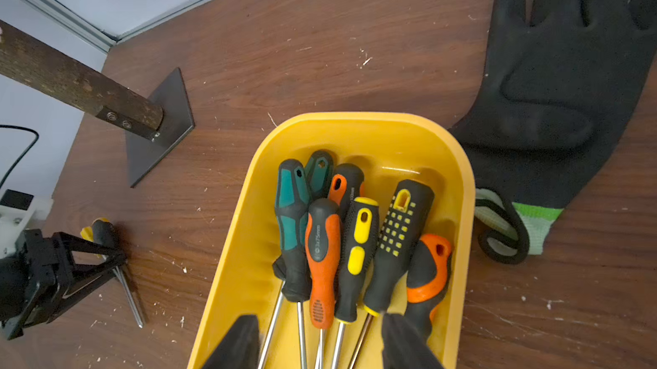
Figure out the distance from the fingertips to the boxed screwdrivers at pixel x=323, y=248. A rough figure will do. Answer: Close to 0.10 meters.
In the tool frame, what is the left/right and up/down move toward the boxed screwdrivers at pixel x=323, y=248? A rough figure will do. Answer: It's 0.01 meters to the right and 0.05 meters down.
